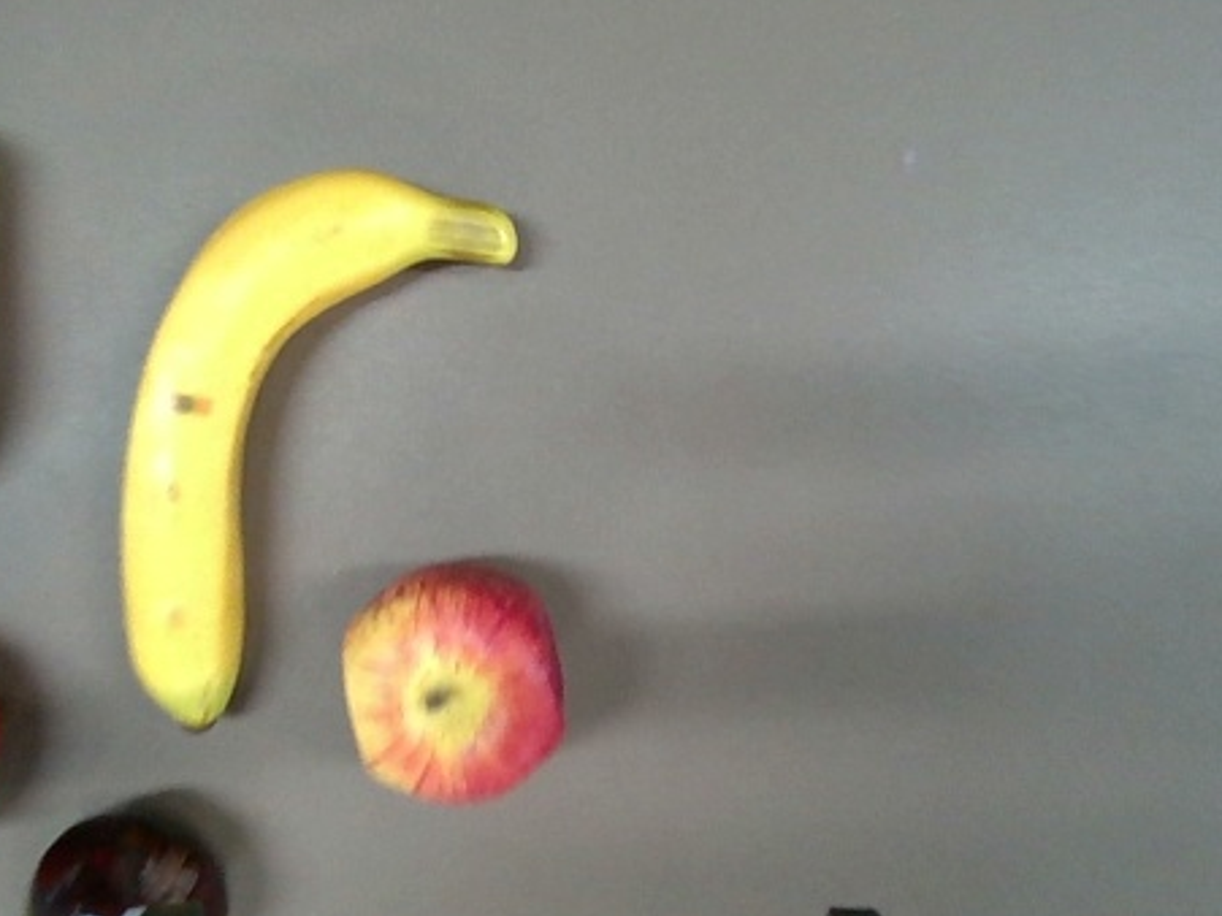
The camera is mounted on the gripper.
Query: Estimate how far the small dark round fruit seen at column 117, row 865 lies from the banana seen at column 315, row 242 in the physical scene. Measure in inches. Round it. Don't use digits.
Result: eight inches
Query: Checking: how far is the small dark round fruit seen at column 117, row 865 from my camera right now (inches)? Round it. Don't use digits.
Result: thirteen inches
Query: I'd like the distance from the camera to the apple seen at column 453, row 689. Measure in inches. Round it. Don't use digits.
Result: twelve inches
